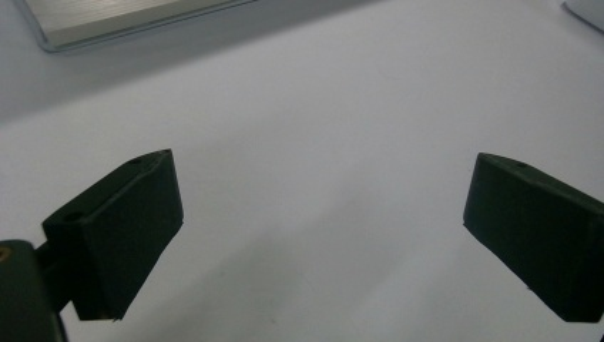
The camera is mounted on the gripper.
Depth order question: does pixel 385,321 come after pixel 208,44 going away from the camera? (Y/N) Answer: N
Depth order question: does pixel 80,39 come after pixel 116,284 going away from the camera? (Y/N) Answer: Y
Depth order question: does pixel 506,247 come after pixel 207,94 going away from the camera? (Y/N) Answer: N
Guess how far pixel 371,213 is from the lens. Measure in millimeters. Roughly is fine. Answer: 161
